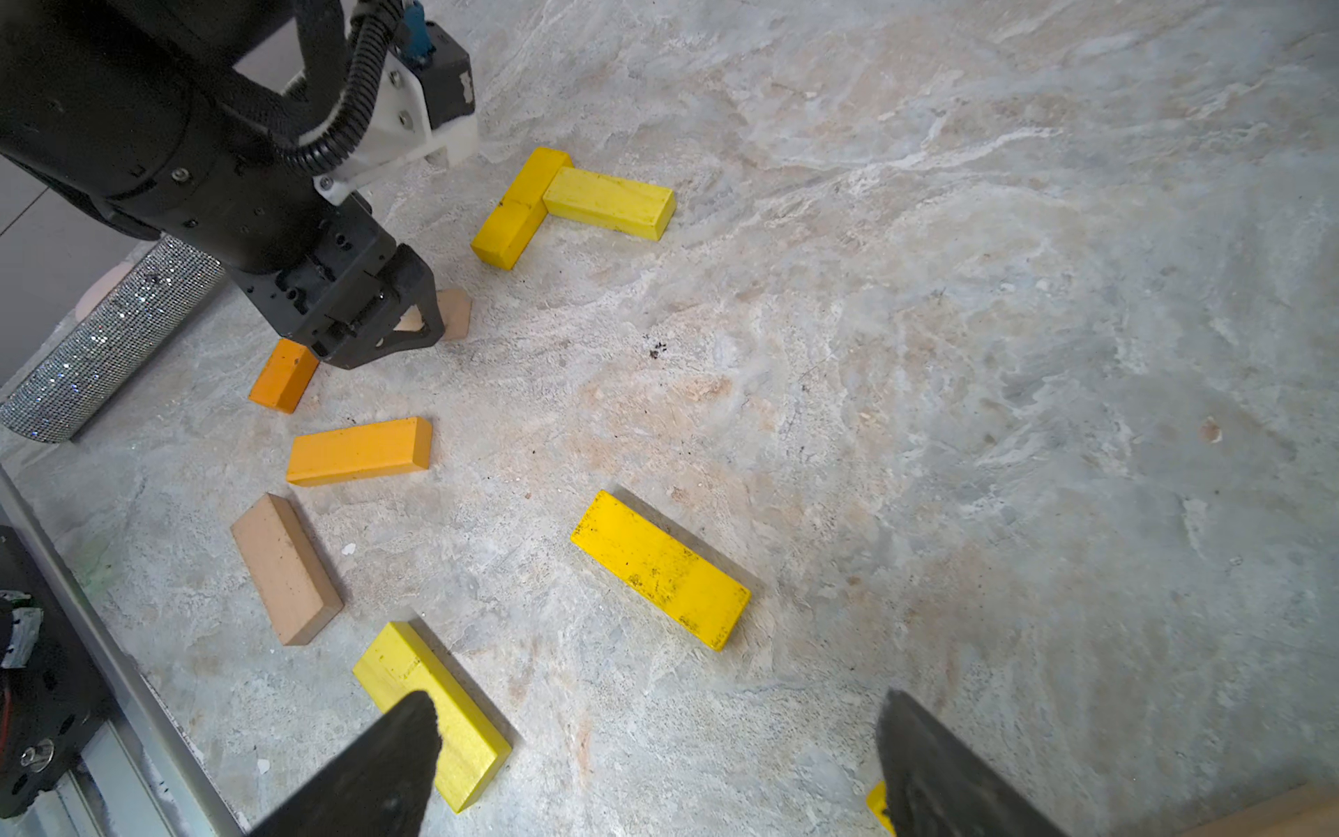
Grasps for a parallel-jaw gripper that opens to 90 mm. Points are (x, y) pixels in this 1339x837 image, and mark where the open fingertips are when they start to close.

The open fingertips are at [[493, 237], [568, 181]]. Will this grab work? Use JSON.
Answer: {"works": false, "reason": "too_narrow"}

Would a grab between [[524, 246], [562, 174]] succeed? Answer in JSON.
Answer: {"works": false, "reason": "too_narrow"}

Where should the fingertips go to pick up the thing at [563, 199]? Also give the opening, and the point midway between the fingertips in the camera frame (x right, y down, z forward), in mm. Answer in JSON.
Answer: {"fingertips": [[570, 241], [611, 168]], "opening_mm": 64, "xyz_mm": [-41, -160, 337]}

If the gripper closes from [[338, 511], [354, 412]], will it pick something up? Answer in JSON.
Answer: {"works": true}

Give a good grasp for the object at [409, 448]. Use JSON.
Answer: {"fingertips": [[356, 497], [371, 417]]}

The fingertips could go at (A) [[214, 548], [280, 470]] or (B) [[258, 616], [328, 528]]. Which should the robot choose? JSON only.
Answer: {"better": "B", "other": "misses"}

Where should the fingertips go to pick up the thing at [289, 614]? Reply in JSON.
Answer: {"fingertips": [[257, 601], [324, 533]]}

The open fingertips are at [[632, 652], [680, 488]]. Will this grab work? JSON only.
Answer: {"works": true}

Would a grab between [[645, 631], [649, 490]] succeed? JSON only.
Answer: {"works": true}

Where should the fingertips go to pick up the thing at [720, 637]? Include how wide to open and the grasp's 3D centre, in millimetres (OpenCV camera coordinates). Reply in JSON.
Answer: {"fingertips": [[631, 614], [686, 520]], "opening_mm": 52, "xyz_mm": [5, 60, 242]}

